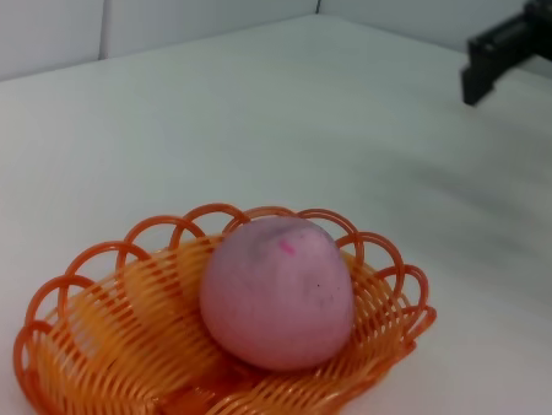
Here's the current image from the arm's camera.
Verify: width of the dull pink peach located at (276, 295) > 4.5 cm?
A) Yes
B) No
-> A
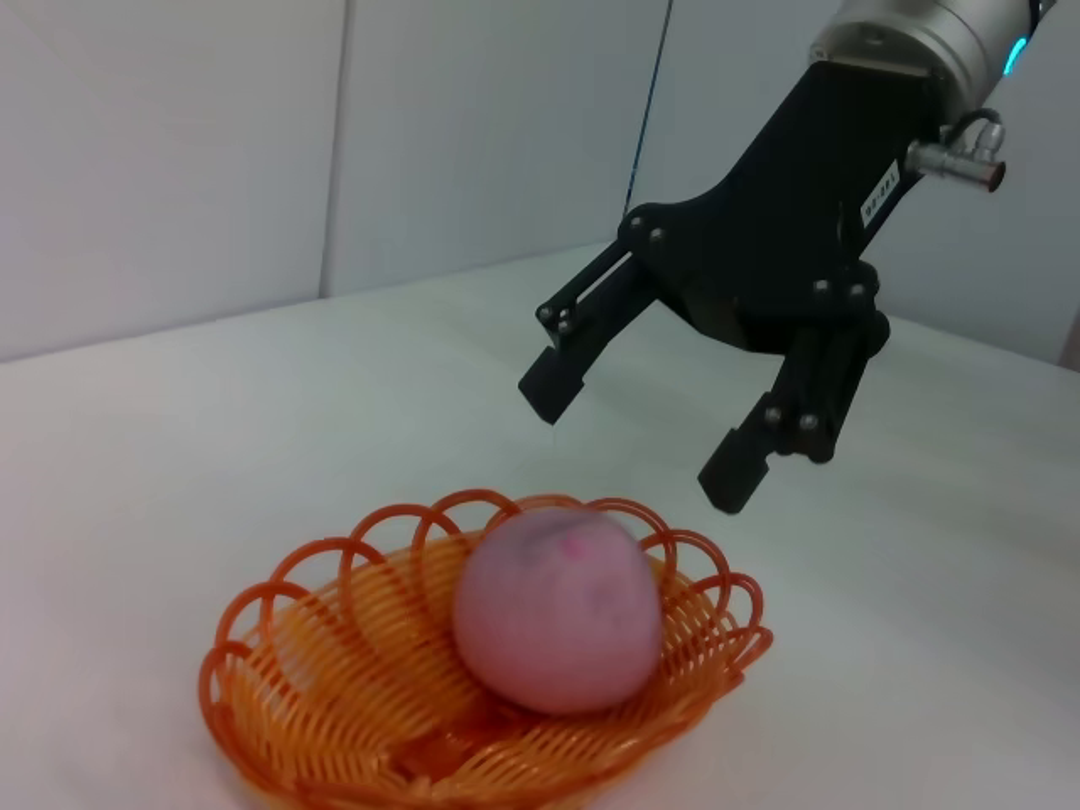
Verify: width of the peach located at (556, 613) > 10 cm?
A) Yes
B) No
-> B
